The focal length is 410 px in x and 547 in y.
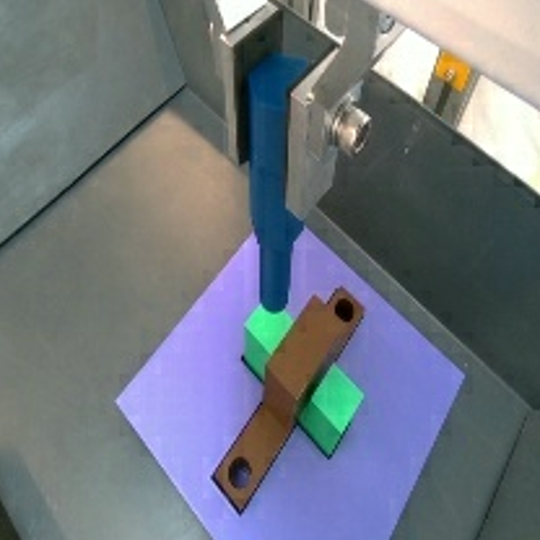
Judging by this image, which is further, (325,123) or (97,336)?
(97,336)

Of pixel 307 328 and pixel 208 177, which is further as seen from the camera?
pixel 208 177

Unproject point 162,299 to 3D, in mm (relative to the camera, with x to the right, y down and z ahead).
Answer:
(-124, 25, 464)

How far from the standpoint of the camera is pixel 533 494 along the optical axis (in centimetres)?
37.7

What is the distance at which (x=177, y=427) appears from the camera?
0.357m

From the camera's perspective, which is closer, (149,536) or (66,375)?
(149,536)

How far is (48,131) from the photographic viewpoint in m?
0.498

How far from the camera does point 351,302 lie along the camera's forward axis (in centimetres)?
40.2

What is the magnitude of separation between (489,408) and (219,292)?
0.297 m

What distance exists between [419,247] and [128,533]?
36.5cm

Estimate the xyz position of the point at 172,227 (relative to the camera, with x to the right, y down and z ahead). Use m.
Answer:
(-0.122, -0.040, 0.502)

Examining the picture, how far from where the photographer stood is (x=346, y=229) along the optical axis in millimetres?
509

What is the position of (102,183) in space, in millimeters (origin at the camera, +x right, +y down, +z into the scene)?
(-221, -86, 523)

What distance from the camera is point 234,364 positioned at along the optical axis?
0.382 m

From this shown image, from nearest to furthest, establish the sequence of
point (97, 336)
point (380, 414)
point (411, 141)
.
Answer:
1. point (380, 414)
2. point (411, 141)
3. point (97, 336)

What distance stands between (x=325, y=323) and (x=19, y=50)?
0.451m

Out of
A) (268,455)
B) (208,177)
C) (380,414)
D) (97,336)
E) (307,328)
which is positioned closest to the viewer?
(307,328)

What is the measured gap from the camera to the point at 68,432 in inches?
15.84

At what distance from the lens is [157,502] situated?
383 millimetres

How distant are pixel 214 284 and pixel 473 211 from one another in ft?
0.863

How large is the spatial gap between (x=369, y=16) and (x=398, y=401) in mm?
329

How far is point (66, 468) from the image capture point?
389mm

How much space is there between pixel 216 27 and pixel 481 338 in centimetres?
41.8
